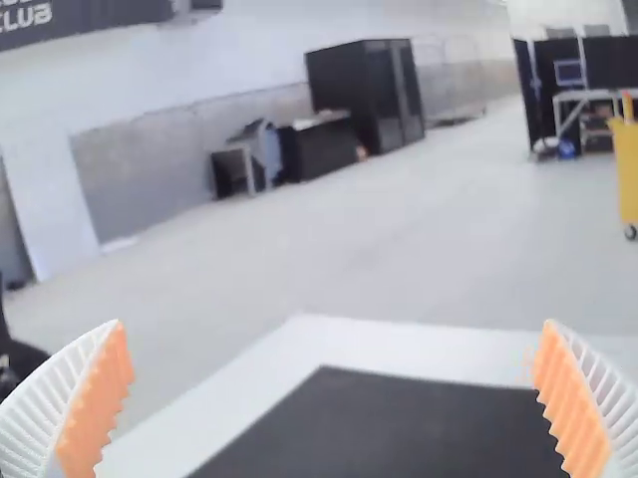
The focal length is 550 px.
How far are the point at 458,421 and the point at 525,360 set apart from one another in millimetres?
247

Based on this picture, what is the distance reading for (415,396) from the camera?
3.374 feet

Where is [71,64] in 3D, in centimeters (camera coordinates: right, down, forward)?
(-167.7, -122.9, 304.1)

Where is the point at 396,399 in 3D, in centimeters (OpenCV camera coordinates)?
(13.5, 29.0, 103.1)

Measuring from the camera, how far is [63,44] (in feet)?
9.710

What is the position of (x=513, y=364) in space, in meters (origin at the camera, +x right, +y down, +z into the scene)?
(0.389, 0.238, 1.064)

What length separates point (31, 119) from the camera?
288.2 centimetres

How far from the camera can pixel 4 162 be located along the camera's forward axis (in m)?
2.778

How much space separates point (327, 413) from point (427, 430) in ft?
0.689

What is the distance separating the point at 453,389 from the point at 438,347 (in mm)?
197

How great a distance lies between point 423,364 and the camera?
1.149 metres

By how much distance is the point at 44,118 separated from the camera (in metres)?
2.958

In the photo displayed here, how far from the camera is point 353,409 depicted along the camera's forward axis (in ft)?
3.365

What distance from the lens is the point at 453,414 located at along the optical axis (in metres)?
0.943

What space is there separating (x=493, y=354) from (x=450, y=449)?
1.120 ft

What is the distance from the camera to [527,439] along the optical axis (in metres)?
0.816

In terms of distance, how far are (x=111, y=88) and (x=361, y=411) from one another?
3112 millimetres
